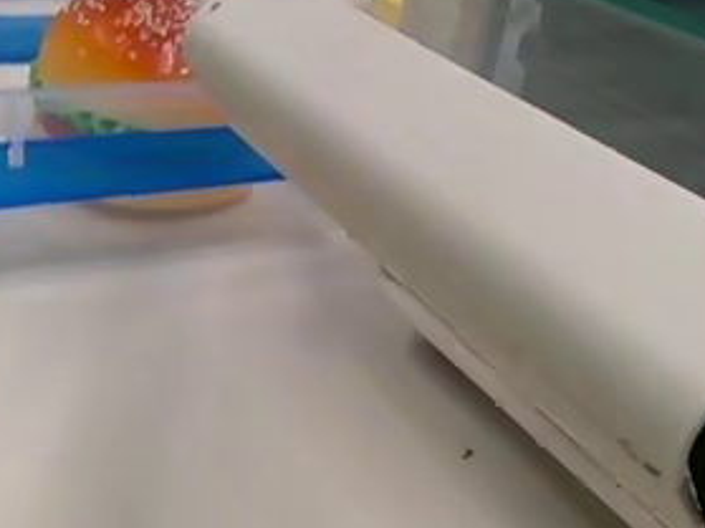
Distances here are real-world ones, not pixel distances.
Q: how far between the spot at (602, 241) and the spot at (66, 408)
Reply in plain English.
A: The distance separating the spot at (602, 241) and the spot at (66, 408) is roughly 21.3 cm.
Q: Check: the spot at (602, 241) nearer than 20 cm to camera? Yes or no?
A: Yes
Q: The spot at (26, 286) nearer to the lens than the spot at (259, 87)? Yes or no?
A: No
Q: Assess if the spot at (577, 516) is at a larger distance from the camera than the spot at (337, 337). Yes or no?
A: No
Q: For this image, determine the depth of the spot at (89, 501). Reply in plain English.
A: The spot at (89, 501) has a depth from the camera of 24.6 cm.
